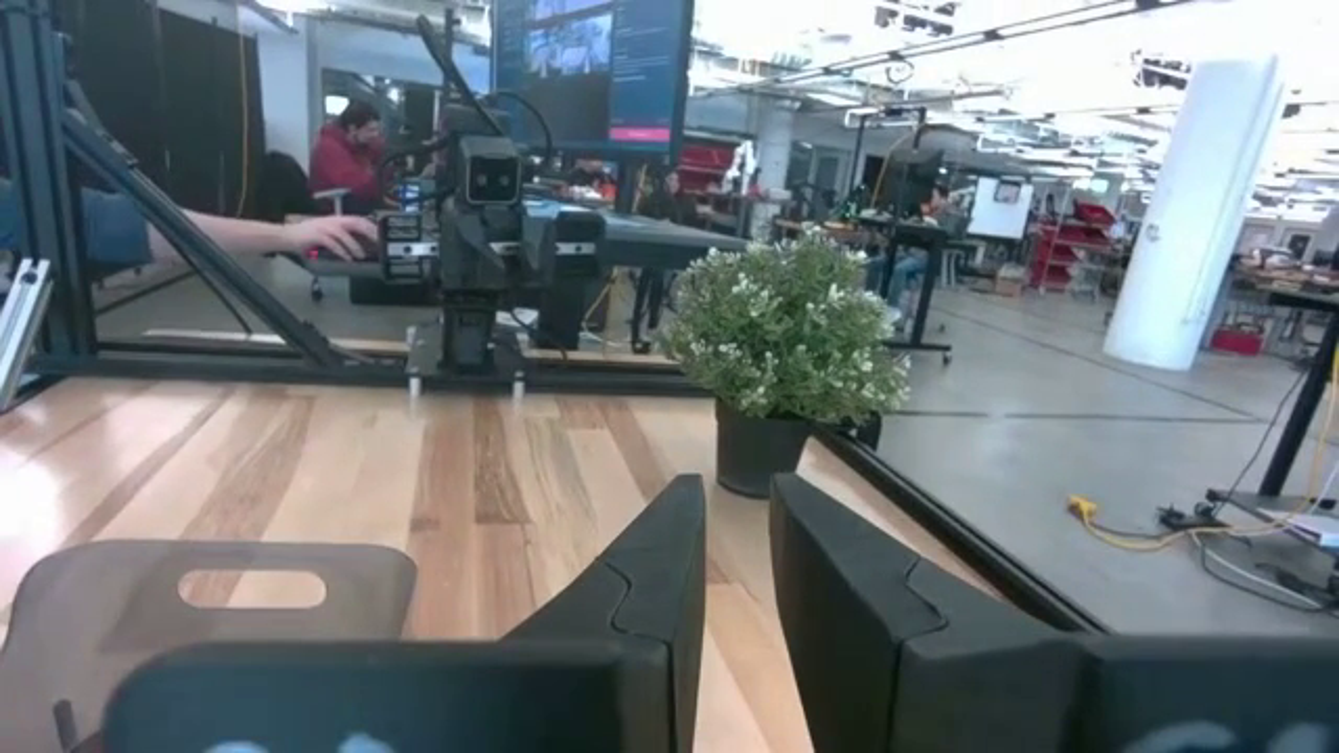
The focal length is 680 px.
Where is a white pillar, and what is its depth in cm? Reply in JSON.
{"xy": [1235, 95], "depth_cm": 449.3}
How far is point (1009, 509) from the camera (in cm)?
267.9
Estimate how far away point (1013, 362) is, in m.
5.11
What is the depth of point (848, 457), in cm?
67.6
